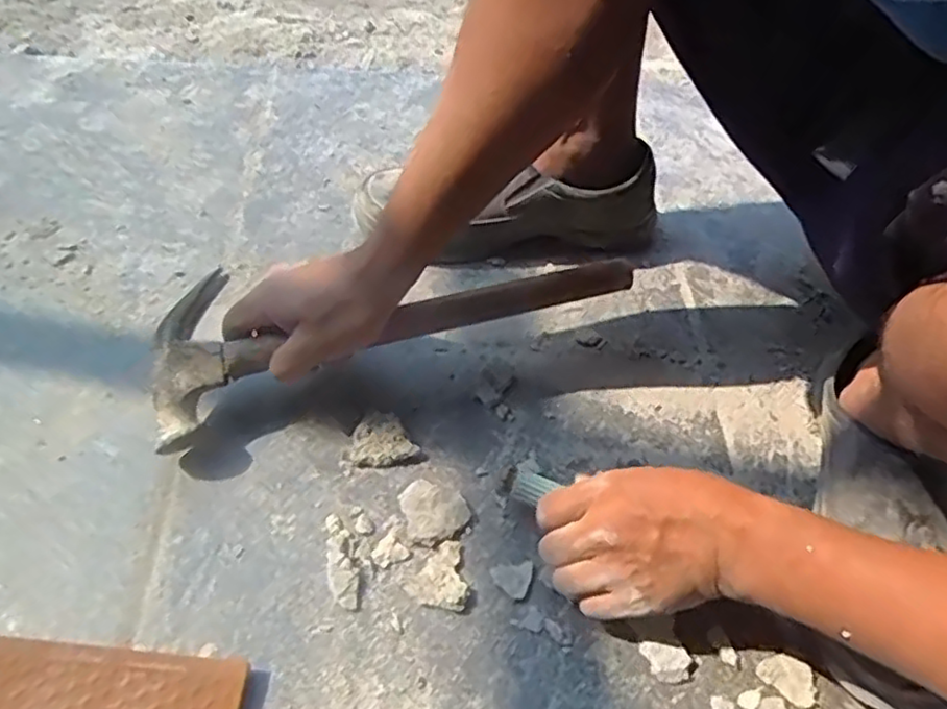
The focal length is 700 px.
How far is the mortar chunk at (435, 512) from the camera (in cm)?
47.1
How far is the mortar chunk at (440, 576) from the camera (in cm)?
44.6
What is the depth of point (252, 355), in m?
0.48
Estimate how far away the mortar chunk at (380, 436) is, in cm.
49.7
